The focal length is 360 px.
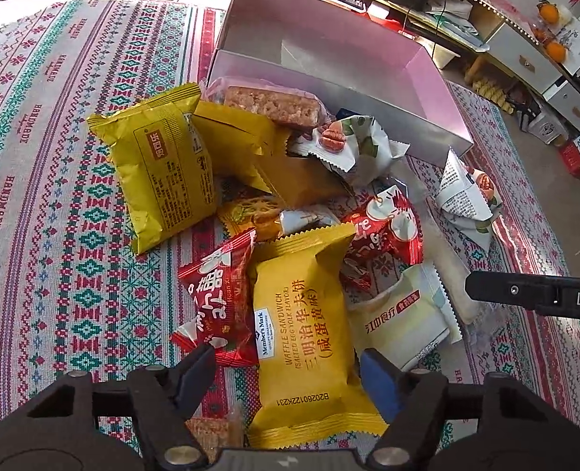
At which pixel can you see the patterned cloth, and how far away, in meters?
(14, 231), 0.165 meters

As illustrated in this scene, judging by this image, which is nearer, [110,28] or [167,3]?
[110,28]

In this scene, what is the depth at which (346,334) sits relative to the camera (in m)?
0.161

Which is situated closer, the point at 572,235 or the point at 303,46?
the point at 303,46

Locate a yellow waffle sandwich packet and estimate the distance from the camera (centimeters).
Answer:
(304, 326), 15.4 centimeters

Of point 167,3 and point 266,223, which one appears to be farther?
point 167,3

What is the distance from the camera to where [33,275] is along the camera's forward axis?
15.9 centimetres

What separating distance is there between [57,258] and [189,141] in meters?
0.100

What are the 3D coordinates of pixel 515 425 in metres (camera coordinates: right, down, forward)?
(0.050, 0.040, 0.058)

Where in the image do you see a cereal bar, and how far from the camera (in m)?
[270, 103], 0.240 m

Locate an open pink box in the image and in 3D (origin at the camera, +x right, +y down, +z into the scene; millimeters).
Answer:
(337, 70), at (51, -182, 356)

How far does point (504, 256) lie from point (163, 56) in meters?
0.380

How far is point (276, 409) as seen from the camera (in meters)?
0.149

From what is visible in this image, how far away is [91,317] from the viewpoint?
16.3cm

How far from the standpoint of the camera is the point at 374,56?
408 millimetres

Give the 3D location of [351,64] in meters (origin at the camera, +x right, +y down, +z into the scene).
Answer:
(0.071, -0.201, 0.377)

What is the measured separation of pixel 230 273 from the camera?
170mm

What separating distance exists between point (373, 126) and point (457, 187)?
9.7cm

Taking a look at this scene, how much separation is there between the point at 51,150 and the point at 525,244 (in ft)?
1.515

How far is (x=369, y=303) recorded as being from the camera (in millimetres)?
208

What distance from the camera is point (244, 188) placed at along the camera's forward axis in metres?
0.239

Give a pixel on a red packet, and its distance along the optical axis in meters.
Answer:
[218,302], 0.161 meters
